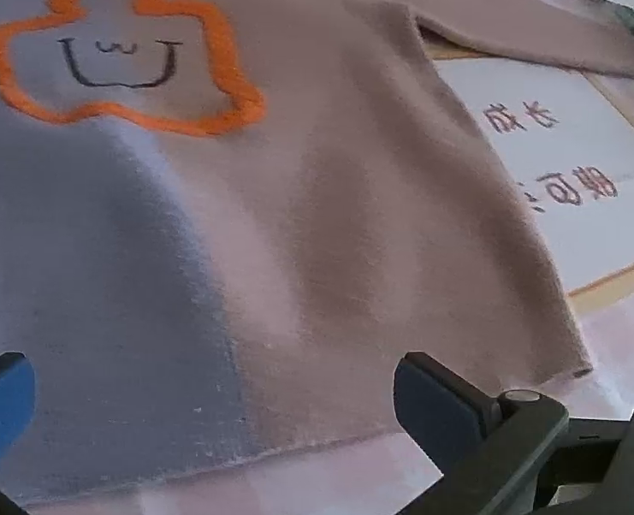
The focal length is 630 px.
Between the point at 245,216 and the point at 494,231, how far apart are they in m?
0.120

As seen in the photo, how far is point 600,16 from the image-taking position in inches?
22.32

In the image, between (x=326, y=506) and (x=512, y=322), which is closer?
(x=326, y=506)

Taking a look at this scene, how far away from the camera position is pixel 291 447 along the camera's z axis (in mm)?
212

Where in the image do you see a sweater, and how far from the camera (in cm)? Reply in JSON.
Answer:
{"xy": [79, 187], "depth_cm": 23.6}

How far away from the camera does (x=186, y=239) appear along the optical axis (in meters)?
0.230

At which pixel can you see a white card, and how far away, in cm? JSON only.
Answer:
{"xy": [566, 170], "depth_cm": 36.8}

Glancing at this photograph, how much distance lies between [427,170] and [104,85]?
16.9 cm

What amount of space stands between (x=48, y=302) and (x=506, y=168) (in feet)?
0.844

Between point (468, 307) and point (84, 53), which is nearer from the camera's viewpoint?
point (468, 307)

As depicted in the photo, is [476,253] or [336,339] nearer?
[336,339]

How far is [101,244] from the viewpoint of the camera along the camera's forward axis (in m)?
0.226

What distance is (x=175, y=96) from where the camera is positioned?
30.9cm

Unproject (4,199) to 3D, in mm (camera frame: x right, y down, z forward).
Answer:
(-122, -22, 229)

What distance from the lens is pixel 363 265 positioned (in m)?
0.267

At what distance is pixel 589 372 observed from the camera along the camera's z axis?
0.871 ft

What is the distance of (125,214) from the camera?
23.3 centimetres

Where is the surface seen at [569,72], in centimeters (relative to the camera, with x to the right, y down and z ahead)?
(20.2, -13.9, 46.0)

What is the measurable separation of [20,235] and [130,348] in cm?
6.3
